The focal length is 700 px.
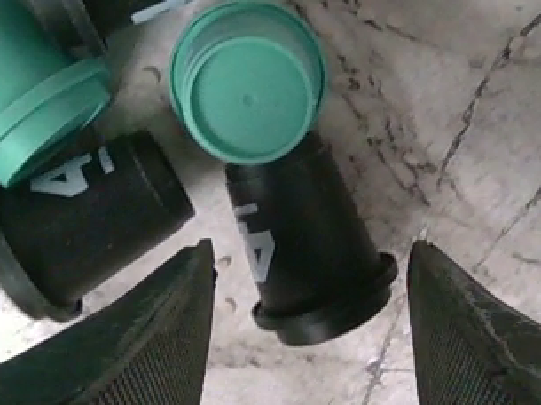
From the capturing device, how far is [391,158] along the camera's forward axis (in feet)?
0.581

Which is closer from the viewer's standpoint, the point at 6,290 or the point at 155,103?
the point at 6,290

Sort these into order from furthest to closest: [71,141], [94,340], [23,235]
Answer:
[71,141]
[23,235]
[94,340]

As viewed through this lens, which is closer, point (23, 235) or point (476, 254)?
point (23, 235)

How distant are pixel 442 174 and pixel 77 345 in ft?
0.369

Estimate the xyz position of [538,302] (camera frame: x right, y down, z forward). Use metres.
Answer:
(0.075, 0.028, 0.190)

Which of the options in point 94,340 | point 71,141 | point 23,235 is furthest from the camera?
point 71,141

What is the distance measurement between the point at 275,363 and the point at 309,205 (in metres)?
0.062

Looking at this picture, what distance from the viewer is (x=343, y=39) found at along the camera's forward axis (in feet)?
0.549

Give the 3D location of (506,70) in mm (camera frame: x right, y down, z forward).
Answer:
(59, -33, 169)

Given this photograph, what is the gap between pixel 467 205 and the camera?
7.13 inches

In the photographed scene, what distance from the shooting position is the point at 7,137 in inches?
5.58

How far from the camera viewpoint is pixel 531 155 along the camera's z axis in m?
0.177

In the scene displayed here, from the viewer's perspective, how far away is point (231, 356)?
196 millimetres

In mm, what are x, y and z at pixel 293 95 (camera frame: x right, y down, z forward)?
(4, -20, 131)

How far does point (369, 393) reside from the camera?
200 mm

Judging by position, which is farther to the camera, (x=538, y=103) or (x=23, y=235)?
(x=538, y=103)

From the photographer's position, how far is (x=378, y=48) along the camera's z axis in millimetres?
168

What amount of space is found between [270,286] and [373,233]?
0.038 metres

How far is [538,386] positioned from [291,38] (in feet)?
0.283

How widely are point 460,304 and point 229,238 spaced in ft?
0.289

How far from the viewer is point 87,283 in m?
0.159
